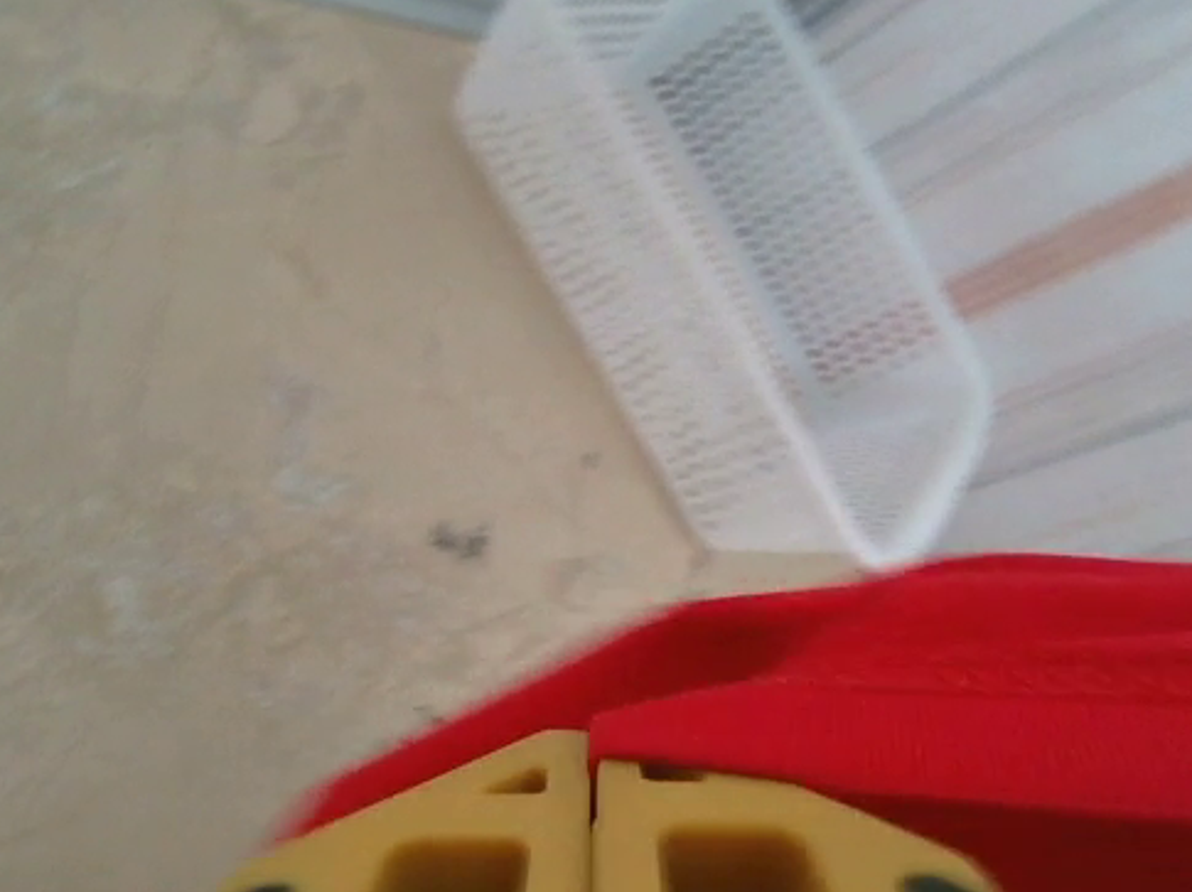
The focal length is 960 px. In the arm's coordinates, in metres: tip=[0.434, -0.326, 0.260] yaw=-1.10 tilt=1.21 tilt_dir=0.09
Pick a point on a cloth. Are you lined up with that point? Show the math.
Cloth: at (1139, 738)
Spot straight below the gripper: (588, 768)
Offset right in the picture ≈ 0.016 m
Offset up in the picture ≈ -0.004 m
Picture right, in the arm's axes = (cos(yaw), sin(yaw)) = (cos(-1.10), sin(-1.10)) = (0.454, -0.891)
Picture up, in the arm's axes = (-sin(yaw), cos(yaw)) = (0.891, 0.454)
Move = offset right * picture right + offset up * picture up = 0.016 * (0.454, -0.891) + (-0.004) * (0.891, 0.454) = (0.004, -0.016) m
New position = tip + move = (0.434, -0.326) + (0.004, -0.016) = (0.438, -0.342) m
Distance to move = sqrt(0.004^2 + (-0.016)^2) = 0.016 m
Lined up (within 0.02 m)? 0.016 < 0.02, so yes
